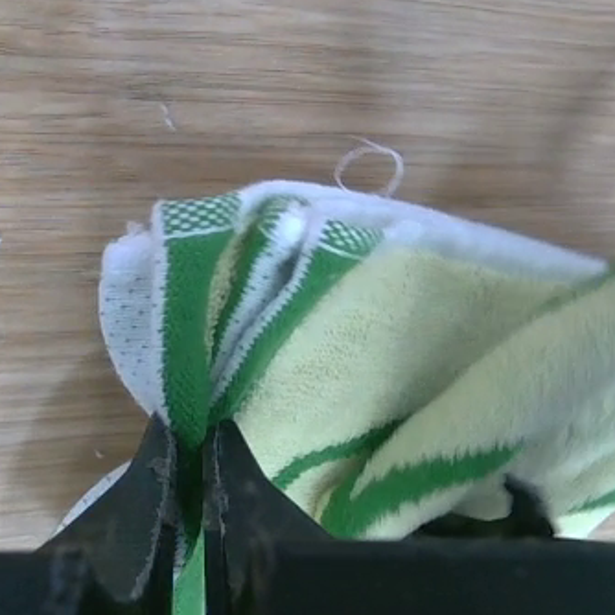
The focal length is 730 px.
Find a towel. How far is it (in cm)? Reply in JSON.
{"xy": [402, 354], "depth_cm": 16.5}
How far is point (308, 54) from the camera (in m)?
0.154
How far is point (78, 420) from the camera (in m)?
0.176
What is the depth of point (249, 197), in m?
0.130
